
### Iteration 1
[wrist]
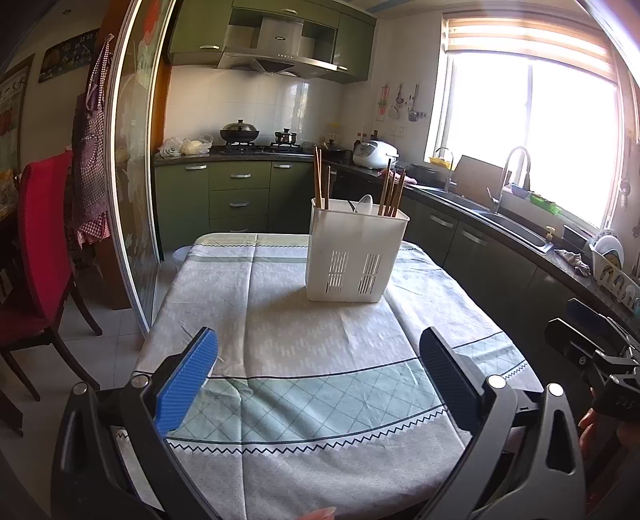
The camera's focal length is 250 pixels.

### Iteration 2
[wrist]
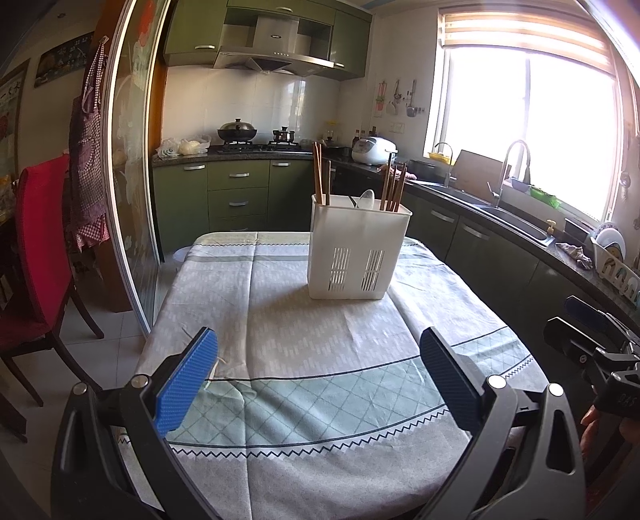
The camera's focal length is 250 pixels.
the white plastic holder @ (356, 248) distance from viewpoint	354 millimeters
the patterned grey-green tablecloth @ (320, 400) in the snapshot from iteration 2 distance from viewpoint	240 millimeters
